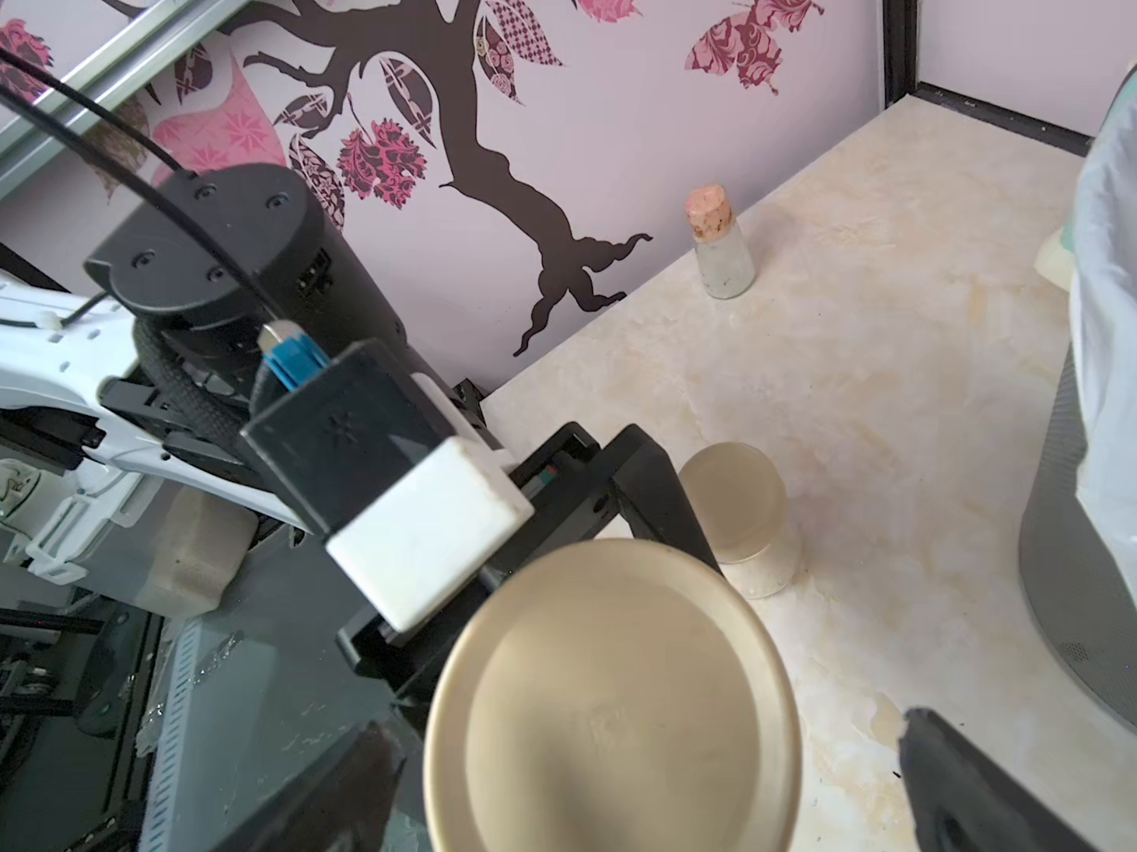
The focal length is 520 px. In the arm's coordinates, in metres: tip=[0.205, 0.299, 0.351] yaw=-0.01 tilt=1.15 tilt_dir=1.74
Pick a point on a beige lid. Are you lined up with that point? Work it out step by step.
Beige lid: pixel (729, 477)
Where the gripper would land if lowered vertically: (828, 843)
Offset right in the picture ≈ -0.021 m
Offset up in the picture ≈ 0.200 m
Picture right, in the arm's axes = (cos(yaw), sin(yaw)) = (cos(-0.01), sin(-0.01)) = (1.000, -0.010)
Picture up, in the arm's axes = (-sin(yaw), cos(yaw)) = (0.010, 1.000)
Move = offset right * picture right + offset up * picture up = -0.021 * (1.000, -0.010) + 0.200 * (0.010, 1.000) = (-0.019, 0.200) m
Target = tip + move = (0.205, 0.299) + (-0.019, 0.200) = (0.186, 0.499) m
Distance to move = sqrt((-0.019)^2 + 0.200^2) = 0.201 m
Lined up (within 0.02 m)? 0.201 >= 0.02, so no
